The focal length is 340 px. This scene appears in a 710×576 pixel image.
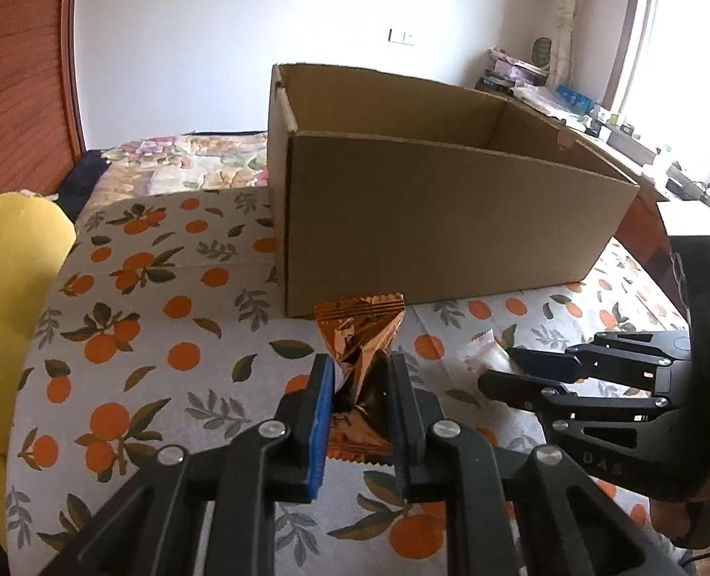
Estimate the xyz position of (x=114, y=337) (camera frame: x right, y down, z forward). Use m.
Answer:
(-0.159, 0.034, 0.179)

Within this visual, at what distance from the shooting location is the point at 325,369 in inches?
4.30

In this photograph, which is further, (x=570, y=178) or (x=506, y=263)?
(x=506, y=263)

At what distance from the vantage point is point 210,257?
24.7 cm

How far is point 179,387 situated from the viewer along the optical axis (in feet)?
0.548

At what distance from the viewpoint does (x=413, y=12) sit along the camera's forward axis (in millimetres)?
1449

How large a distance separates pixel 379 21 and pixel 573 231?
191.8 centimetres

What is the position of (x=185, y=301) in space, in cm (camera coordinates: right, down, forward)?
(-11.8, 1.0, 21.3)

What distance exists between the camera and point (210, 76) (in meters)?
1.456

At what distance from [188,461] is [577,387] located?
0.250m

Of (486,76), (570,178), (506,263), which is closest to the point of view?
(570,178)

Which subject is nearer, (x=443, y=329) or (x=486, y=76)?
(x=443, y=329)

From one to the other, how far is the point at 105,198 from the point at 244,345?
0.719m

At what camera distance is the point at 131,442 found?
13.6 cm

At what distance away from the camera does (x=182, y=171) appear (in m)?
0.831

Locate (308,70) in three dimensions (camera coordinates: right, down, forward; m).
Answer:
(-0.050, -0.227, 0.297)

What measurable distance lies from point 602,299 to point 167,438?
394mm

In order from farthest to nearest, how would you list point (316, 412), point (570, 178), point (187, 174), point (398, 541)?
1. point (187, 174)
2. point (570, 178)
3. point (398, 541)
4. point (316, 412)

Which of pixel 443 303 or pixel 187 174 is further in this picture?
pixel 187 174

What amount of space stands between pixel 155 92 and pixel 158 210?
1769 millimetres

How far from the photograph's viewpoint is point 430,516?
0.449 ft

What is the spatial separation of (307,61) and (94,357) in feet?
6.267

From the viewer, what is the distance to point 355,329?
131 mm
